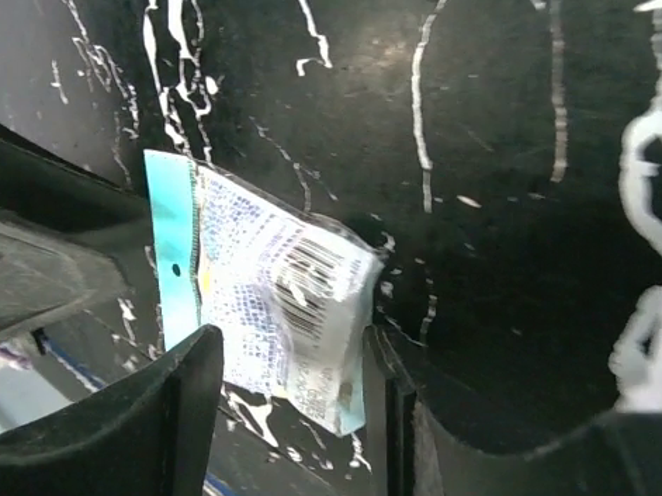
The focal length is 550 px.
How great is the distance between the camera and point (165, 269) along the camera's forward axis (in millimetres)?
197

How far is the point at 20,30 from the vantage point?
8.29 inches

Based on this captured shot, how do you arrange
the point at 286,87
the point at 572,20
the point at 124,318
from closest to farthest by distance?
1. the point at 572,20
2. the point at 286,87
3. the point at 124,318

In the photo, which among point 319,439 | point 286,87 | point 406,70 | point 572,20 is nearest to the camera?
point 572,20

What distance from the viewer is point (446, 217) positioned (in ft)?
0.399

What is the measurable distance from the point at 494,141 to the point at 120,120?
13.7cm

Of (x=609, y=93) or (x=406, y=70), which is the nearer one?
(x=609, y=93)

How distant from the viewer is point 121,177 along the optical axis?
0.209 meters

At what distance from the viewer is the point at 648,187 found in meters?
0.093

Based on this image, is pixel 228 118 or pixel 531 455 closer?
pixel 531 455

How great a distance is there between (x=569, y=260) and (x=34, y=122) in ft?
0.739

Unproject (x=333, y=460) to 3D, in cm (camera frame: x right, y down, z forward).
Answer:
(0.1, 7.7, 19.8)

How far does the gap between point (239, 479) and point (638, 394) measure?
0.694 ft

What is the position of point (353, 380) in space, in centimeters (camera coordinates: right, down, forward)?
(0.6, 3.7, 15.2)

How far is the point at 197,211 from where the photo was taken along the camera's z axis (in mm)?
177

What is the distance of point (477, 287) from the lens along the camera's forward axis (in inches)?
4.88

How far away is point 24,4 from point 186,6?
0.308 feet

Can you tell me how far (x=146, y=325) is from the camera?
0.255 m

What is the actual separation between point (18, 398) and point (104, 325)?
36.8 centimetres

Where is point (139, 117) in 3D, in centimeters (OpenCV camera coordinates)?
(-6.3, -4.3, 18.3)

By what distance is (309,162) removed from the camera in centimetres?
14.1
